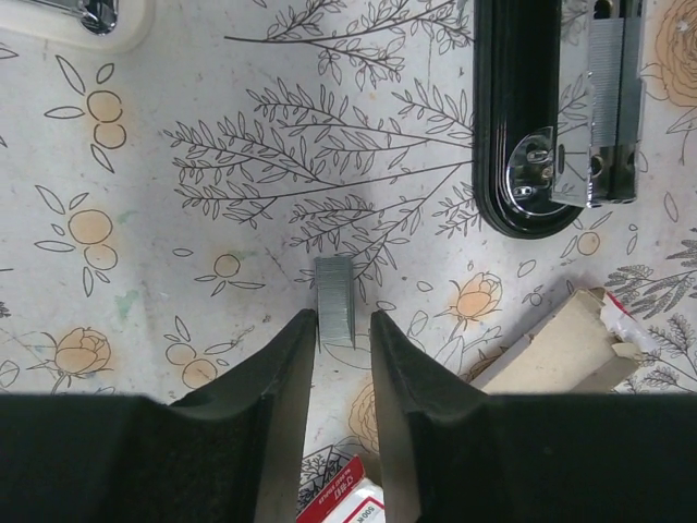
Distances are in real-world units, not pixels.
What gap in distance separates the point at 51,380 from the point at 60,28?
11.0cm

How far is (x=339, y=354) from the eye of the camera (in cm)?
15.7

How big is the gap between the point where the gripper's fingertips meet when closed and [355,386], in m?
0.030

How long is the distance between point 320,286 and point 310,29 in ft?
0.263

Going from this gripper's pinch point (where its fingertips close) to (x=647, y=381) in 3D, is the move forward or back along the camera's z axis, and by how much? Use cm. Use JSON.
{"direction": "forward", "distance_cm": 3.3}

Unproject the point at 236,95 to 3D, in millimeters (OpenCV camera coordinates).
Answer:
(-34, -52, 127)

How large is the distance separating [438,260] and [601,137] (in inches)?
2.46

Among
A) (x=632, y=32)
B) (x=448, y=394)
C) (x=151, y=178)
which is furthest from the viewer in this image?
(x=151, y=178)

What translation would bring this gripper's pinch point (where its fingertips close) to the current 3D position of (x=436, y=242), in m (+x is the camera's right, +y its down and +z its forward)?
(0.034, -0.027, 0.000)

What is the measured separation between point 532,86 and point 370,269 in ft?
0.249

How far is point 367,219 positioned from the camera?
143 millimetres

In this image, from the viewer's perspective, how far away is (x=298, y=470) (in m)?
0.108

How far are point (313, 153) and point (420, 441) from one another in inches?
4.08

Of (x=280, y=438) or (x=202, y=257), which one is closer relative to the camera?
(x=280, y=438)

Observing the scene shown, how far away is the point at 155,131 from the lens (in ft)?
0.414

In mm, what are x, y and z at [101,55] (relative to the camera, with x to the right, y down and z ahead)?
(-71, -60, 118)

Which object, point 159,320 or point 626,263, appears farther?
point 626,263

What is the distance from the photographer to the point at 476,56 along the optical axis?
13.2 centimetres

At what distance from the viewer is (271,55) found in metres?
0.125

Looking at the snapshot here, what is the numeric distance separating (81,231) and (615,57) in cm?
16.1

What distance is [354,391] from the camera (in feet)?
0.533

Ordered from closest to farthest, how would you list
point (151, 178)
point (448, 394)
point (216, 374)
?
point (448, 394) → point (151, 178) → point (216, 374)

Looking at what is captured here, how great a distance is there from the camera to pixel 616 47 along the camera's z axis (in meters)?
0.108

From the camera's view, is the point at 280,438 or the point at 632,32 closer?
the point at 280,438

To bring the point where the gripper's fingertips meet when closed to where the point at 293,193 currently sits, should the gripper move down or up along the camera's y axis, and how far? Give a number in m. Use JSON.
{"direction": "up", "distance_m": 0.042}

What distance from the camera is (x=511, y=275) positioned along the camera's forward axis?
15.8cm

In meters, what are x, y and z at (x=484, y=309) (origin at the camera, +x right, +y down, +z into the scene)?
(0.050, 0.016, 0.160)
